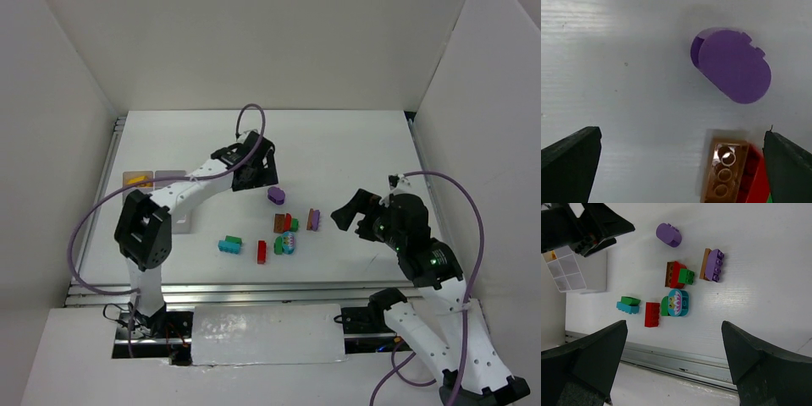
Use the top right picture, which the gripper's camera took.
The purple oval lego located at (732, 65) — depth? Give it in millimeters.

226 millimeters

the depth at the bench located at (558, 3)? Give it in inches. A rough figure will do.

9 inches

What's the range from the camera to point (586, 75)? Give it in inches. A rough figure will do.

10 inches

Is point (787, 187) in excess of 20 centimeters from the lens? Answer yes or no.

No

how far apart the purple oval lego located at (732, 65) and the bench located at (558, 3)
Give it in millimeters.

132 millimeters

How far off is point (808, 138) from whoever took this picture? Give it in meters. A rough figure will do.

0.29 meters

